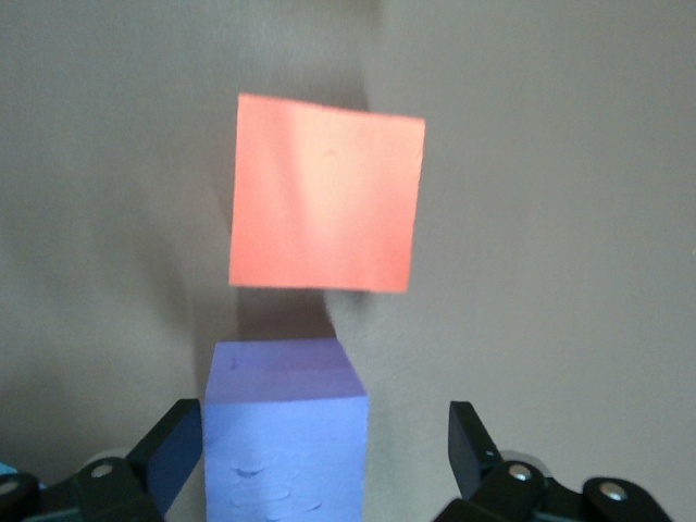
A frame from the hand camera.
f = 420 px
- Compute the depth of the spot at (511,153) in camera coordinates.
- 8.5in.
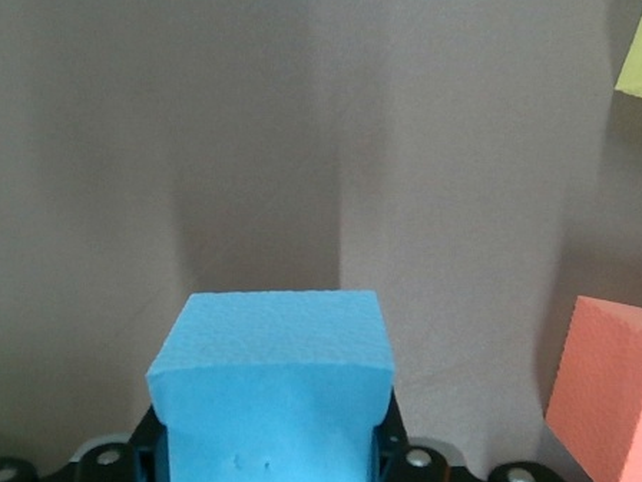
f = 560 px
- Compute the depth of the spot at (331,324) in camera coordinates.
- 5.8in.
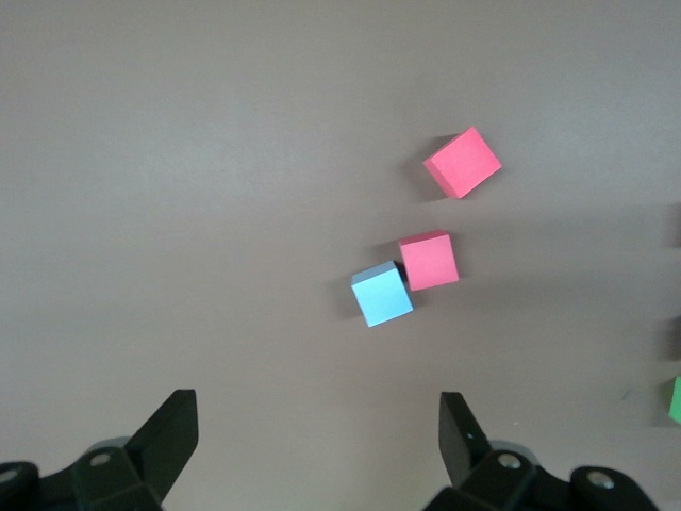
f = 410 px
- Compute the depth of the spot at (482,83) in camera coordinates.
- 20.9in.
